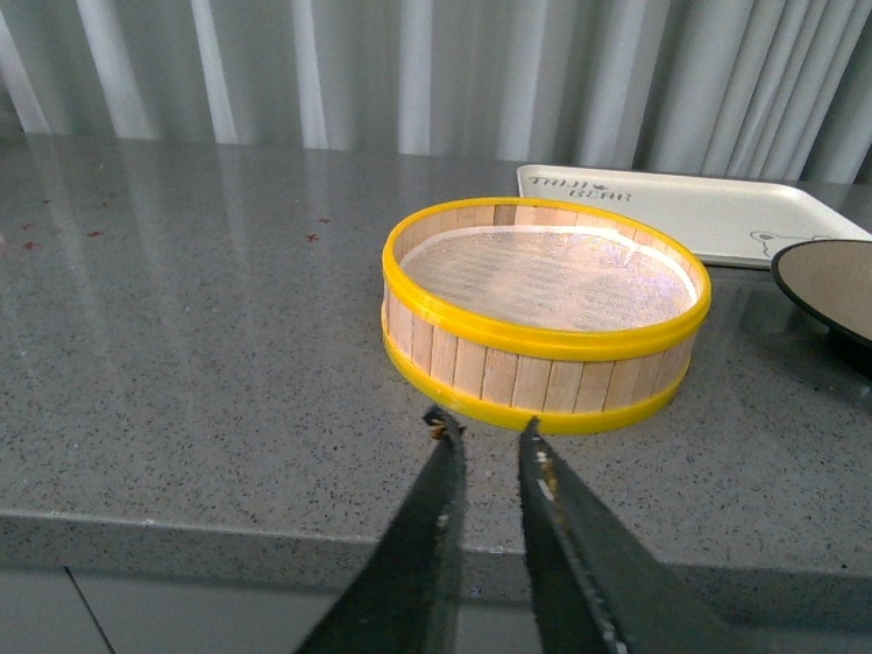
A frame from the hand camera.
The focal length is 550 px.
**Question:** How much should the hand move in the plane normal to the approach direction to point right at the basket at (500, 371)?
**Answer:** The gripper should go 2.7 cm to the right and 9.6 cm down.

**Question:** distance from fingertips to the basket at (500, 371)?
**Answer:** I estimate 19.8 cm.

